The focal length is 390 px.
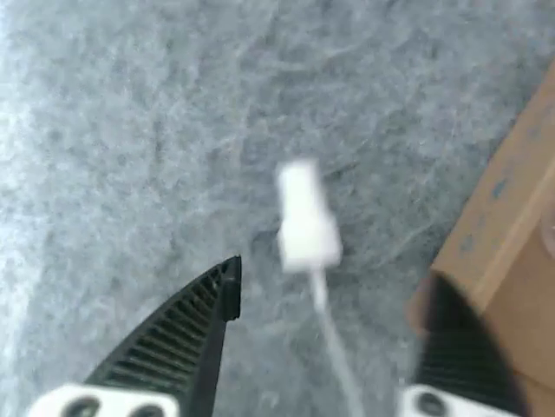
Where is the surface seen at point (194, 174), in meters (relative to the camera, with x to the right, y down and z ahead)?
(-0.046, -0.018, 0.199)

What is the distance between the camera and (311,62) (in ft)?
0.623

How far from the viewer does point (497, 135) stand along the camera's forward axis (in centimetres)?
18.5

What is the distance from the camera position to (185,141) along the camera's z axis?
0.198 metres

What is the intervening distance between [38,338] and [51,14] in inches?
6.79

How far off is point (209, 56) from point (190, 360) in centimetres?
15.5

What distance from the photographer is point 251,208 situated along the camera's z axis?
0.645 feet

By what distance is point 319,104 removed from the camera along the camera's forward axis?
191 millimetres

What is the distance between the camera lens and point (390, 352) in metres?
0.193

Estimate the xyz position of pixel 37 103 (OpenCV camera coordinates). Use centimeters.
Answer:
(-13.0, -5.5, 20.6)

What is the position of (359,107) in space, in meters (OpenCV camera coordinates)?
(0.036, -0.049, 0.189)

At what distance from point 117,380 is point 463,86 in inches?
7.25

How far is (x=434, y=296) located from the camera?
11.6 centimetres

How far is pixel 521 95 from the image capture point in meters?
0.183

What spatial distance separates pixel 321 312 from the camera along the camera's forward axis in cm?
19.5

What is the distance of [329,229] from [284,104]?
6.5 cm

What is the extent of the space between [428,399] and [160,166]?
16.5cm
